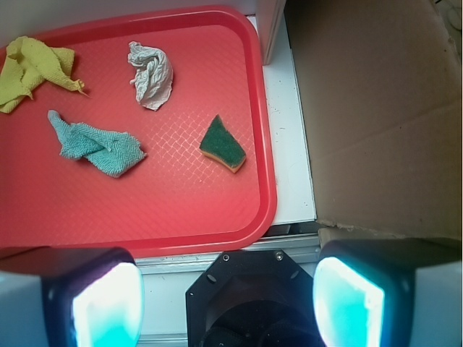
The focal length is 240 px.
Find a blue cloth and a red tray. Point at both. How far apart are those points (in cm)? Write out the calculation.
Blue cloth: pixel (94, 144), depth ≈ 26.8 cm
Red tray: pixel (145, 216), depth ≈ 28.3 cm
Offset in the image plane ≈ 10.0 cm
Depth offset = 28.3 - 26.8 = 1.5 cm
Total distance = sqrt(offset in the image plane^2 + depth offset^2) = sqrt(10.0^2 + 1.5^2) = 10.1 cm
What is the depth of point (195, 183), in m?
0.28
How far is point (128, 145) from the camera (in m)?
0.26
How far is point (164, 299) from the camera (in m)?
0.28
